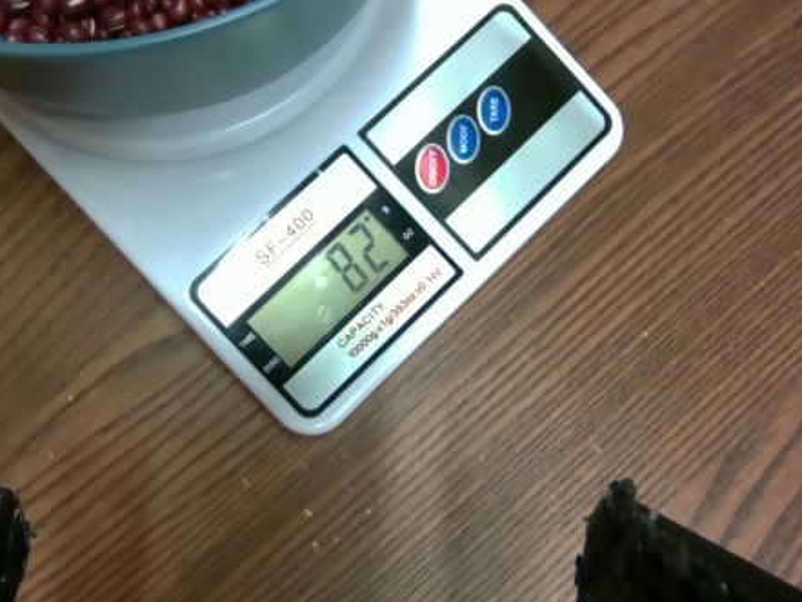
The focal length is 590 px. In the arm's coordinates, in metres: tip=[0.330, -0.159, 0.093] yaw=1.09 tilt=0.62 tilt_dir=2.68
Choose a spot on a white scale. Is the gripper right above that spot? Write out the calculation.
White scale: pixel (315, 206)
Spot straight below the gripper: (315, 466)
Error right in the picture ≈ -0.001 m
Error up in the picture ≈ 0.080 m
Picture right, in the arm's axes = (cos(yaw), sin(yaw)) = (cos(1.09), sin(1.09)) = (0.462, 0.887)
Picture up, in the arm's axes = (-sin(yaw), cos(yaw)) = (-0.887, 0.462)
Move = error right × picture right + error up × picture up = -0.001 × (0.462, 0.887) + 0.080 × (-0.887, 0.462) = (-0.071, 0.036) m
New position = tip + move = (0.330, -0.159) + (-0.071, 0.036) = (0.259, -0.123) m
Length of the move = √((-0.071)² + 0.036²) = 0.080 m
Lined up (within 0.02 m)? 0.080 ≥ 0.02, so no
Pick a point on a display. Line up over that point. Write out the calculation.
Display: pixel (362, 255)
Spot straight below the gripper: (315, 466)
Error right in the picture ≈ 0.014 m
Error up in the picture ≈ 0.066 m
Picture right, in the arm's axes = (cos(yaw), sin(yaw)) = (cos(1.09), sin(1.09)) = (0.462, 0.887)
Picture up, in the arm's axes = (-sin(yaw), cos(yaw)) = (-0.887, 0.462)
Move = error right × picture right + error up × picture up = 0.014 × (0.462, 0.887) + 0.066 × (-0.887, 0.462) = (-0.052, 0.043) m
New position = tip + move = (0.330, -0.159) + (-0.052, 0.043) = (0.278, -0.116) m
Length of the move = √((-0.052)² + 0.043²) = 0.067 m
Lined up to begin with (within 0.02 m)? 0.067 ≥ 0.02, so no
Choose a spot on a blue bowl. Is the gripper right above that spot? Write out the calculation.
Blue bowl: pixel (186, 68)
Spot straight below the gripper: (315, 466)
Error right in the picture ≈ -0.027 m
Error up in the picture ≈ 0.087 m
Picture right, in the arm's axes = (cos(yaw), sin(yaw)) = (cos(1.09), sin(1.09)) = (0.462, 0.887)
Picture up, in the arm's axes = (-sin(yaw), cos(yaw)) = (-0.887, 0.462)
Move = error right × picture right + error up × picture up = -0.027 × (0.462, 0.887) + 0.087 × (-0.887, 0.462) = (-0.090, 0.016) m
New position = tip + move = (0.330, -0.159) + (-0.090, 0.016) = (0.240, -0.143) m
Length of the move = √((-0.090)² + 0.016²) = 0.091 m
Lined up (within 0.02 m)? 0.091 ≥ 0.02, so no
